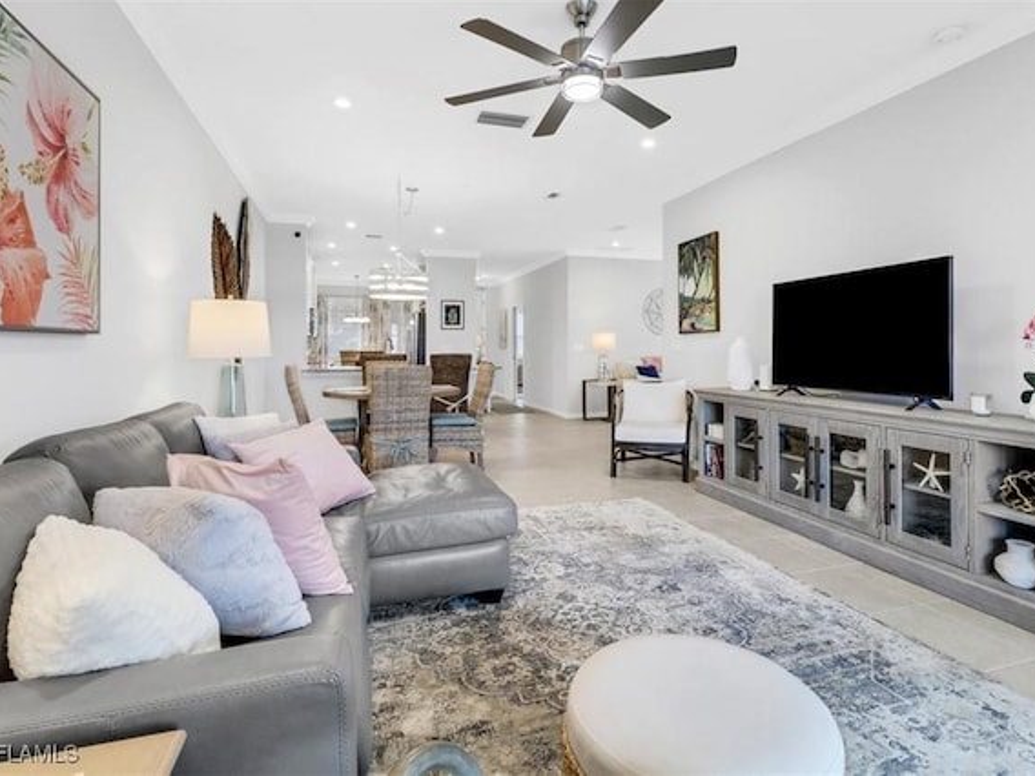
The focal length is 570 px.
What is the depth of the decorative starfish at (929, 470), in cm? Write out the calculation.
Endpoints: (934, 452), (934, 492)
Physical size ≈ 19.8 cm
Apparent size = 492 - 452 = 40 px
Depth = focal length × physical size / apparent size = 570 × 19.8 / 40 = 282.1 cm
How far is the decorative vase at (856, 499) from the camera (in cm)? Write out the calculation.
Endpoints: (863, 482), (851, 516)
Physical size ≈ 21.1 cm
Apparent size = √((863 - 851)² + (516 - 482)²) = 36 px
Depth = focal length × physical size / apparent size = 570 × 21.1 / 36 = 334.1 cm
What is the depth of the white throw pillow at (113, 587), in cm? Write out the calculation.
Endpoints: (7, 621), (218, 621)
Physical size ≈ 38.1 cm
Apparent size = 218 - 7 = 211 px
Depth = focal length × physical size / apparent size = 570 × 38.1 / 211 = 102.9 cm
